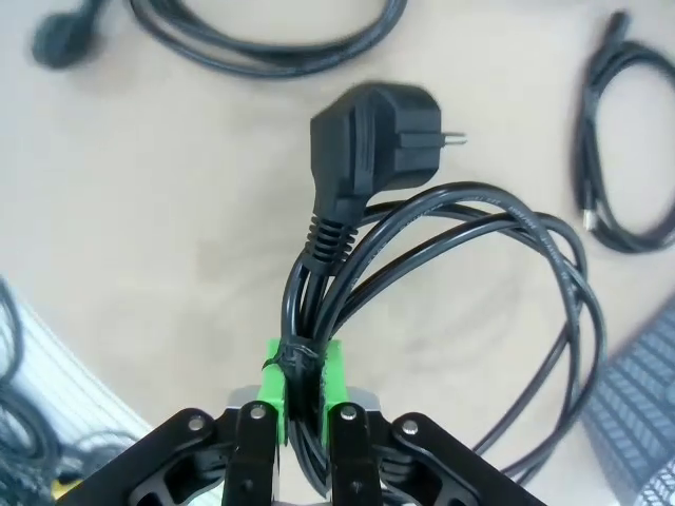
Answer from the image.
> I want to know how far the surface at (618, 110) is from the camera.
Around 0.206 meters
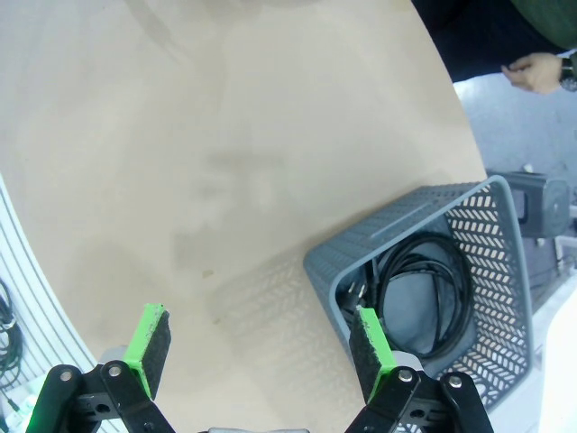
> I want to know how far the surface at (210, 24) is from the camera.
Around 0.325 meters
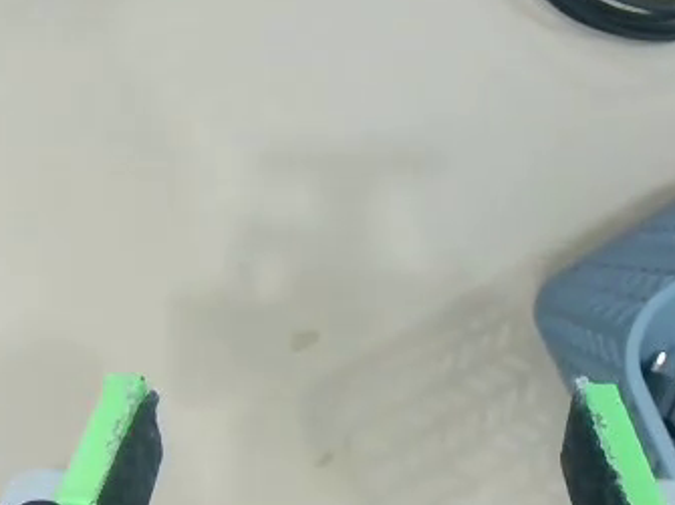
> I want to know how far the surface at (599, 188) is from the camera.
Around 0.340 meters
